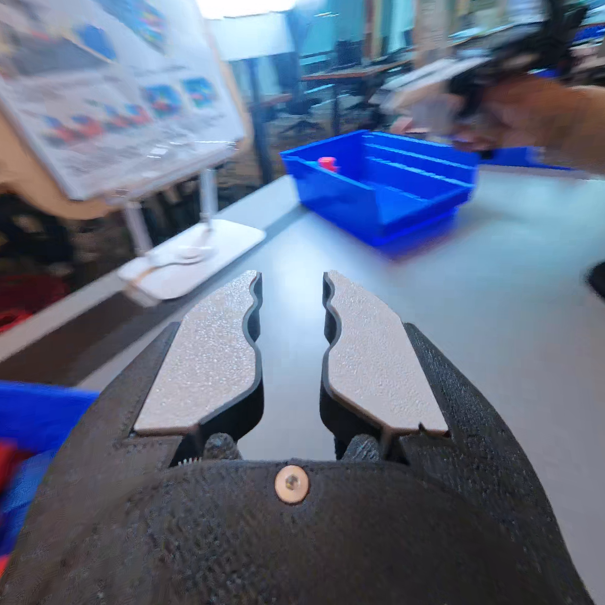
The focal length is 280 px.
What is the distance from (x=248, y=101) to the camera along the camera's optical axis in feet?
6.385

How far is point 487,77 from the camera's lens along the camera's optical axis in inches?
10.82

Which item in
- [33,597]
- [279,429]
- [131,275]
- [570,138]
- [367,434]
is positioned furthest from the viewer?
[131,275]

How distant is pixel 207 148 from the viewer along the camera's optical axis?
40.6 centimetres

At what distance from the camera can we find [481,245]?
437 mm

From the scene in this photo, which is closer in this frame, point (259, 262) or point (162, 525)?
point (162, 525)

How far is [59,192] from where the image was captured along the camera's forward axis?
289mm

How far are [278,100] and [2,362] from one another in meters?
2.310

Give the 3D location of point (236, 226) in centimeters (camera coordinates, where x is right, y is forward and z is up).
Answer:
(-13.8, 56.1, 15.6)

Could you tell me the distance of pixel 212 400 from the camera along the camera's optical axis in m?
0.069

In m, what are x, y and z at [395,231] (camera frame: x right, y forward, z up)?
(0.143, 0.438, 0.112)

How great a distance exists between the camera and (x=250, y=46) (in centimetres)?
59.2

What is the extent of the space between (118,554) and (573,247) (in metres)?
0.568

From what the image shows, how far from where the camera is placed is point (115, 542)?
1.70 inches

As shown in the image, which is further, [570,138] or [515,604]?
[570,138]

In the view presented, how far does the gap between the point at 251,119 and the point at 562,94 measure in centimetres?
210.5

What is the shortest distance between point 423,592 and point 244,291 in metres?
0.090

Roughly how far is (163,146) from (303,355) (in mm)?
331

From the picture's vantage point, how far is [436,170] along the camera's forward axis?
1.692 feet

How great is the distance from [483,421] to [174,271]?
481mm

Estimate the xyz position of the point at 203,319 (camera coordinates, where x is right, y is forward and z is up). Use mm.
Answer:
(-34, 94, -5)

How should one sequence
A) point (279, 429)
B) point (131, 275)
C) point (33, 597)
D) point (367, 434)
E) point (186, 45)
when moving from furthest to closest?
point (131, 275) > point (186, 45) > point (279, 429) > point (367, 434) > point (33, 597)

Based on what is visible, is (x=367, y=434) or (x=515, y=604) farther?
(x=367, y=434)
